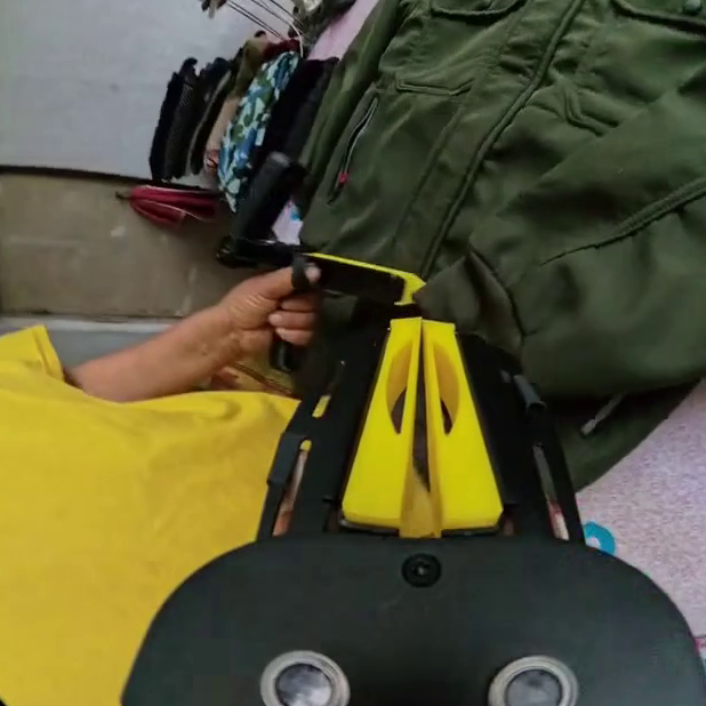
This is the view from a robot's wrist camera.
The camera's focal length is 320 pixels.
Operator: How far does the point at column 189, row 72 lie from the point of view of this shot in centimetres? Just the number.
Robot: 67.2
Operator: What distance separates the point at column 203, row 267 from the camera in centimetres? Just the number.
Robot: 163.8
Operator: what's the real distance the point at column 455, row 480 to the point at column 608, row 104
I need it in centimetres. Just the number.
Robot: 24.6
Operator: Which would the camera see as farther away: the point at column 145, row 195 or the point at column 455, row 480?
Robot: point at column 145, row 195
